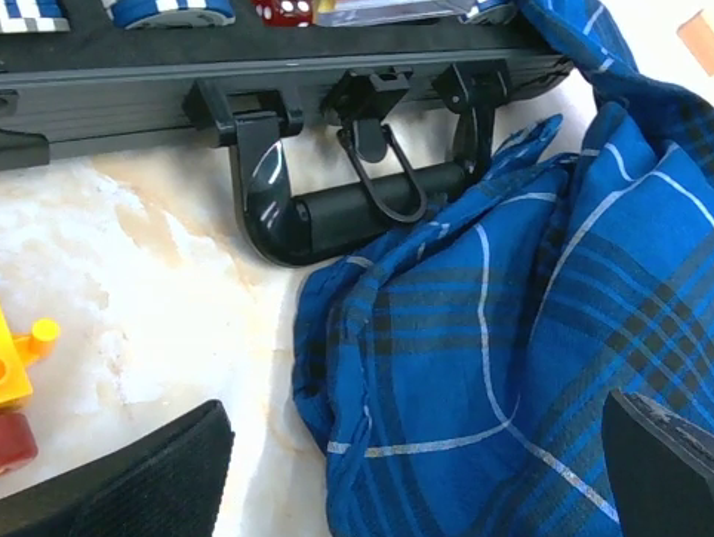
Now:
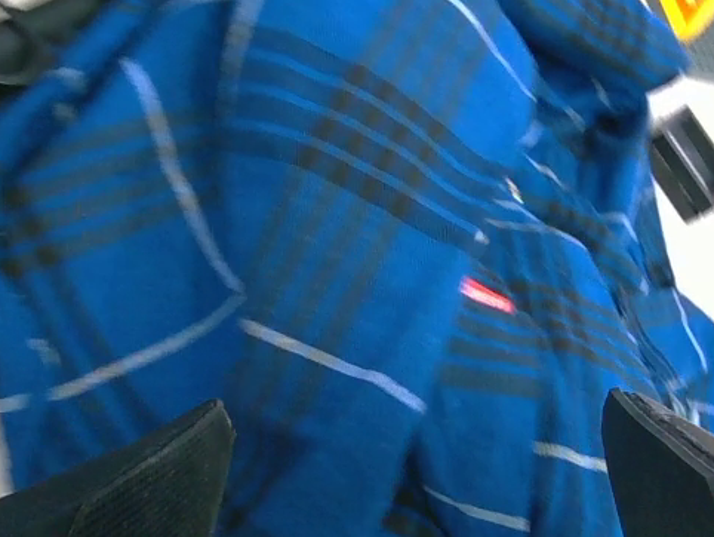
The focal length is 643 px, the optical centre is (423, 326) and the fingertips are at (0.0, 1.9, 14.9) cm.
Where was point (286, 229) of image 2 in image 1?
[589, 389]
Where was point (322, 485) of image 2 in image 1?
out of view
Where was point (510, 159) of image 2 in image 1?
out of view
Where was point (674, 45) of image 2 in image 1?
out of view
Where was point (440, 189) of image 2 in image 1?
[708, 398]
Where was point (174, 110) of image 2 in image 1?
[498, 271]
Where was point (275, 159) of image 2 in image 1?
[590, 336]
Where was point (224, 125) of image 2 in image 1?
[552, 298]
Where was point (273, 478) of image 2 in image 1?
out of view
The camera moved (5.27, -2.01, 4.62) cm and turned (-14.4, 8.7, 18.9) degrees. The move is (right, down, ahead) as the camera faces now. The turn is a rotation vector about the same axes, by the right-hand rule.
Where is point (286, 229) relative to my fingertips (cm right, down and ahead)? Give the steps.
Same point in image 1: (589, 389)
Lens distortion: small
Without the rotation = (589, 389) rotated by (14.4, -8.7, -18.9) degrees = (476, 189)
Shift in x = 476 − 286 = 190 px
Pixels from centre = 476 − 423 = 53 px
Depth = (focal length × move right − pixels from centre × move ahead) / shift = (643 × 5.27 − 53 × 4.62) / 190 = (3388.61 − 244.86) / 190 = 3143.75 / 190 = 16.5 cm
Right of the camera = (x − centre x) × depth / focal length = (286 − 423) × 16.5 / 643 = -3.5 cm
Down from the camera = (y − centre y) × depth / focal length = (229 − 326) × 16.5 / 643 = -2.5 cm
Offset = (right, down, depth) − fingertips = (-3.5, -2.5, 16.5) − (0.0, 1.9, 14.9) = (-3.5, -4.4, 1.6) cm
Is that point where the fingertips would close? no
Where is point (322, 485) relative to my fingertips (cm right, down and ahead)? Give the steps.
Same point in image 1: out of view, so can't triangulate
Estimated depth ≈ 15.0 cm
Right of the camera = (x − centre x) × depth / focal length = (322 − 423) × 15.0 / 643 = -2.4 cm
Down from the camera = (y − centre y) × depth / focal length = (485 − 326) × 15.0 / 643 = 3.7 cm
Offset = (right, down, depth) − fingertips = (-2.4, 3.7, 15.0) − (0.0, 1.9, 14.9) = (-2.4, 1.8, 0.1) cm
Is that point where the fingertips would close? maybe
